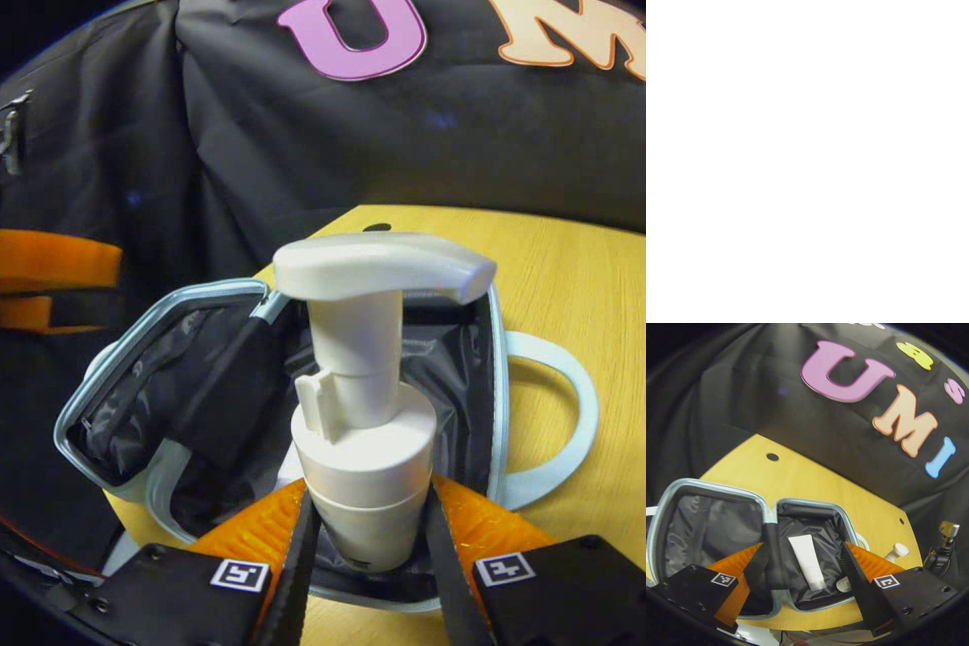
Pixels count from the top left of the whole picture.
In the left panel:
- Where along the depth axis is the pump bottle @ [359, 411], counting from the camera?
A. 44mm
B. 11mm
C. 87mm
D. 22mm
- C.
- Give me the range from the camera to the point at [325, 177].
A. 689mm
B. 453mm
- A.
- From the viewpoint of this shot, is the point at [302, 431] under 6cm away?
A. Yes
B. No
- B.
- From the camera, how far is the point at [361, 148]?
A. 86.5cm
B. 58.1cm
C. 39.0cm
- B.
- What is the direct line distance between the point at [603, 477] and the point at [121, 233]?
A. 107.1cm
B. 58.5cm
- A.
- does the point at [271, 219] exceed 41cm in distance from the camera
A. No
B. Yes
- B.
